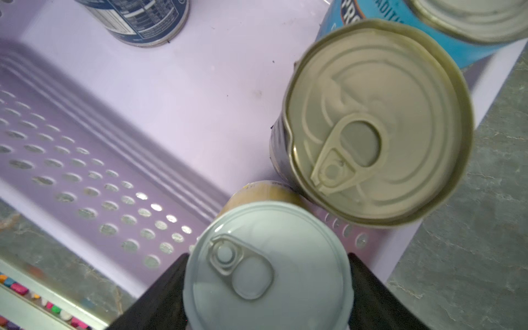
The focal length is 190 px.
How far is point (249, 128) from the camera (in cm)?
17.2
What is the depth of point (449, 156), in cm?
6.8
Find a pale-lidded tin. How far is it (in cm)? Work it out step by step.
Pixel: (266, 256)
Edges: (187, 260), (349, 260)
Size in the image = 349 - 187 = 162 px
Physical size ≈ 6.6 cm
Distance from the camera = focal length · physical size / size in the image = 190 · 6.6 / 162 = 7.7 cm
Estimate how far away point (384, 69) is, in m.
0.068
